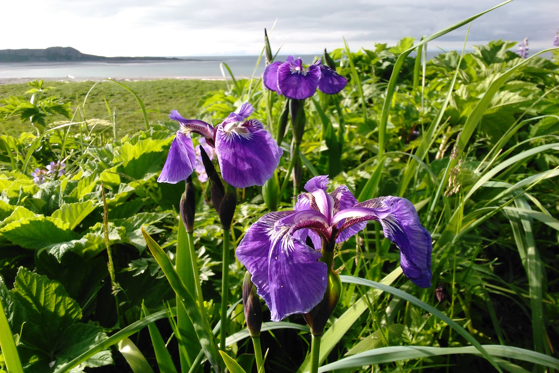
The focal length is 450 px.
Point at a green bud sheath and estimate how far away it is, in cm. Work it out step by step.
Pixel: (324, 305)
Opposite edges: (312, 334), (338, 275)
Size in the image = √((338 - 312)² + (334 - 275)²) = 64 px
Actual size ≈ 3.0 cm
Distance = focal length · actual size / size in the image = 450 · 3.0 / 64 = 21.1 cm
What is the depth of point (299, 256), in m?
0.196
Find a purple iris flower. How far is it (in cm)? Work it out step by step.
Pixel: (325, 227)
Opposite edges: (241, 263), (417, 219)
Size in the image = √((417 - 241)² + (263 - 219)²) = 181 px
Actual size ≈ 8.3 cm
Distance = focal length · actual size / size in the image = 450 · 8.3 / 181 = 20.6 cm
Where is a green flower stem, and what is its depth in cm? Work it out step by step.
Pixel: (224, 290)
Opposite edges: (222, 349), (227, 230)
Size in the image = √((227 - 222)² + (349 - 230)²) = 119 px
Actual size ≈ 7.5 cm
Distance = focal length · actual size / size in the image = 450 · 7.5 / 119 = 28.4 cm
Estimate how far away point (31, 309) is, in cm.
32.3
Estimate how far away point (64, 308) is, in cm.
33.1
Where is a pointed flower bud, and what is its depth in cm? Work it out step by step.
Pixel: (220, 193)
Opposite edges: (201, 146), (230, 227)
Size in the image = √((230 - 201)² + (227 - 146)²) = 86 px
Actual size ≈ 5.3 cm
Distance = focal length · actual size / size in the image = 450 · 5.3 / 86 = 27.7 cm
